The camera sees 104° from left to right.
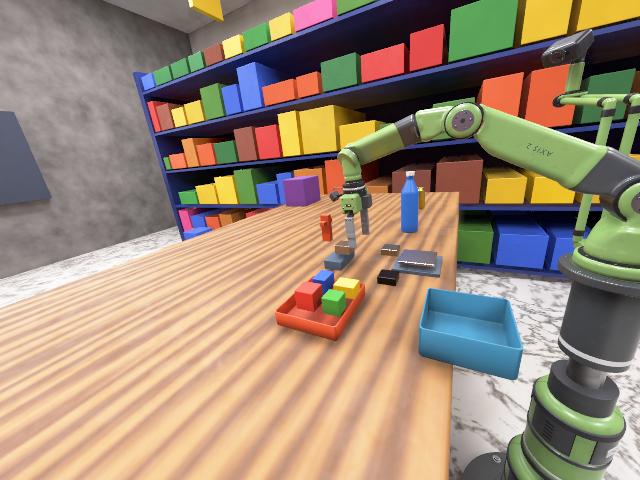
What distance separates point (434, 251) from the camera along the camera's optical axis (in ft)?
2.791

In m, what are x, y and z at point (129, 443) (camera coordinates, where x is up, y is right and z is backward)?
(-0.280, -0.263, -0.345)

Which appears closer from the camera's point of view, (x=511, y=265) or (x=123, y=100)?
(x=511, y=265)

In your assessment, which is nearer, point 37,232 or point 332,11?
point 332,11

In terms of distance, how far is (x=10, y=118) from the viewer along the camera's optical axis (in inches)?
135.79

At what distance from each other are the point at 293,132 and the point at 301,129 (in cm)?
10.9

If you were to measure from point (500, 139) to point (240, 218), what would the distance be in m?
3.702

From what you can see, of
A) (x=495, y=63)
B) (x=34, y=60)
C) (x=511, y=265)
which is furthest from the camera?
(x=34, y=60)

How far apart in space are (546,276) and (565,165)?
93.15 inches

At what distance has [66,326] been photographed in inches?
25.18

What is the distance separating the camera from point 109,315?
2.196ft

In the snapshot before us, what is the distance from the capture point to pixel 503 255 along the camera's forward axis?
2.215 m

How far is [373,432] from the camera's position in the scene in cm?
32.6

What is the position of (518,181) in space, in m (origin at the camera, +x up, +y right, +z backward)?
(0.467, 1.585, -1.996)

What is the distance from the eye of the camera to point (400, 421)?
13.23 inches

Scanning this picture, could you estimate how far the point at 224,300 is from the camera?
68.3 centimetres

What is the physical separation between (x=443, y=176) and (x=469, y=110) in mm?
1930

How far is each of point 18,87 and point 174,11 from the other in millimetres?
2970

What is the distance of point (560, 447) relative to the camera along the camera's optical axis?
0.593 m

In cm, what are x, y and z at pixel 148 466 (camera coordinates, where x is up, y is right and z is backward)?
(-28.6, -21.6, -31.5)

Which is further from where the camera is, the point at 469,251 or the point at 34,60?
the point at 34,60

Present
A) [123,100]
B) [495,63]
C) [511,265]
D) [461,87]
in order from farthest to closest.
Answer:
[123,100] → [461,87] → [511,265] → [495,63]

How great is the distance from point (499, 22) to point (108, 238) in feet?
19.989
